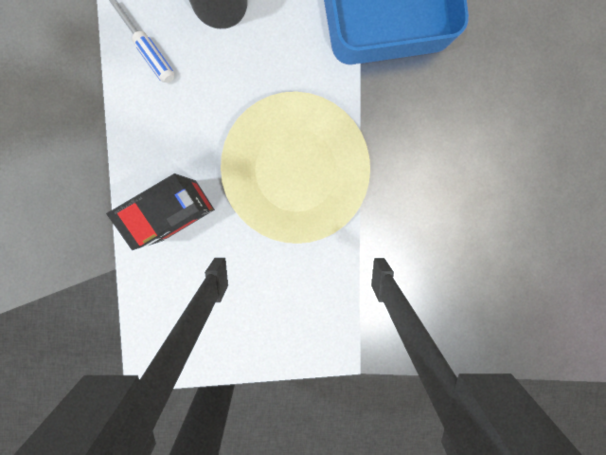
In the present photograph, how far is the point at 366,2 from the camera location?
0.355 m

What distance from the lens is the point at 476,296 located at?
409mm

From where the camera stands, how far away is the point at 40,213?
56.5cm

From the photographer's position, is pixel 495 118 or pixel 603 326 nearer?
pixel 495 118

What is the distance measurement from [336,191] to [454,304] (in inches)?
9.83

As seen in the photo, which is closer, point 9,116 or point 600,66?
point 600,66

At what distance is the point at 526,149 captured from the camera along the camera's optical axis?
0.399 meters

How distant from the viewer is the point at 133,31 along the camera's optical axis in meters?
0.322

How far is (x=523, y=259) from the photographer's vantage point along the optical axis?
0.412m

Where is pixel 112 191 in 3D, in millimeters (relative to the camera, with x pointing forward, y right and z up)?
(345, -244, 45)

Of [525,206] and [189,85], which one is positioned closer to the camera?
[189,85]

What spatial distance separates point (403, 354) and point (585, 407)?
1.477m

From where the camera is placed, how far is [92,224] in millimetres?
728

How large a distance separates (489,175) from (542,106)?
128mm

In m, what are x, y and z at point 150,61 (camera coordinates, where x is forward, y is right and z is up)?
(0.321, -0.182, 0.197)

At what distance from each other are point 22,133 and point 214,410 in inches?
26.42

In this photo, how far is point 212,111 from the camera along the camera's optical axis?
0.350 metres
